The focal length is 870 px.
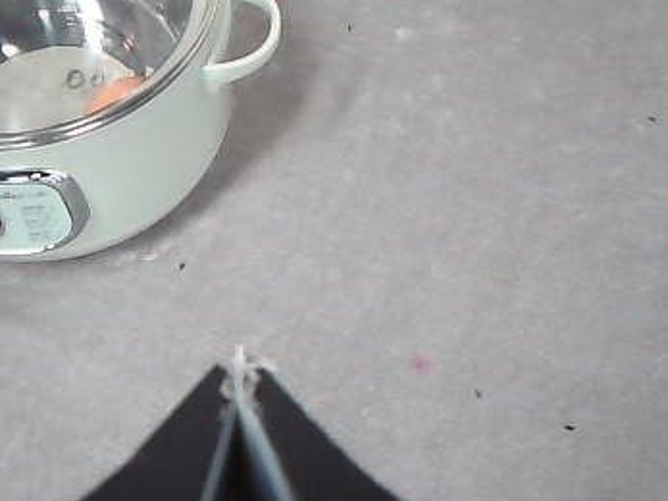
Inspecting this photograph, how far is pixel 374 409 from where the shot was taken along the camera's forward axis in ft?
1.680

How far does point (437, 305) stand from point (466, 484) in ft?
0.357

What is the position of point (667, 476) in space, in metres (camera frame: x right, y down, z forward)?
(0.183, 0.125, 0.509)

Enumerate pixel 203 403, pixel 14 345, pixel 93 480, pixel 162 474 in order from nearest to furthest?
pixel 162 474 < pixel 203 403 < pixel 93 480 < pixel 14 345

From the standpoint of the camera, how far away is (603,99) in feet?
2.090

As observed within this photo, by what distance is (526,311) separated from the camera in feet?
1.810

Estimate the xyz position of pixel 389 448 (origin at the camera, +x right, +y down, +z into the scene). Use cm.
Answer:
(3.1, 11.2, 50.2)

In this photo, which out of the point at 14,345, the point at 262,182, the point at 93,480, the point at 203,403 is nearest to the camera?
the point at 203,403

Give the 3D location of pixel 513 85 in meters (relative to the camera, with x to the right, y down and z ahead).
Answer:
(0.128, -0.119, 0.637)

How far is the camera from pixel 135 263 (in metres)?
0.542

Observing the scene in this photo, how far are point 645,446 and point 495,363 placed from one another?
9.1cm

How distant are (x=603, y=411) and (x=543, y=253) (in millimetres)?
105

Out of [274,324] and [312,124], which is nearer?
[274,324]

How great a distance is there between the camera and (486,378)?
0.528 metres

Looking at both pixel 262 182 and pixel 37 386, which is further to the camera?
pixel 262 182

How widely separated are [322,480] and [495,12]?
0.623 metres

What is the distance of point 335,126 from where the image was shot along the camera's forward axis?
1.994ft

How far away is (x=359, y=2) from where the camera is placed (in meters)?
0.665

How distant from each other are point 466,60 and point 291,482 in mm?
585

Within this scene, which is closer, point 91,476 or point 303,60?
point 91,476

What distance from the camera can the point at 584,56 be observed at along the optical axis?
65.5 cm

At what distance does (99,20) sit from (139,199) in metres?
0.158

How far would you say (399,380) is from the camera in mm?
522
